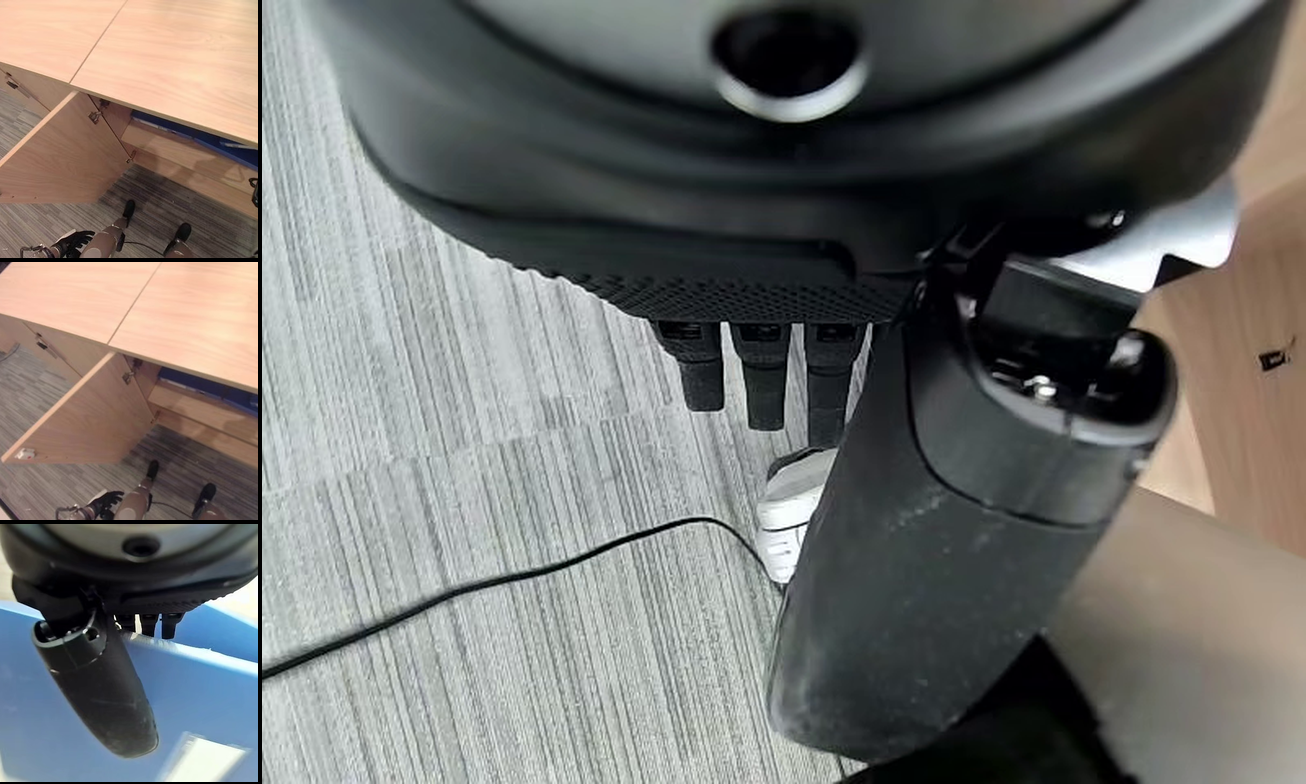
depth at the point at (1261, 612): 0.091 m
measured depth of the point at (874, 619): 0.091 m
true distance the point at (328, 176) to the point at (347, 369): 0.248 m
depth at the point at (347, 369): 0.629 m
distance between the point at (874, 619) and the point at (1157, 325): 0.623 m
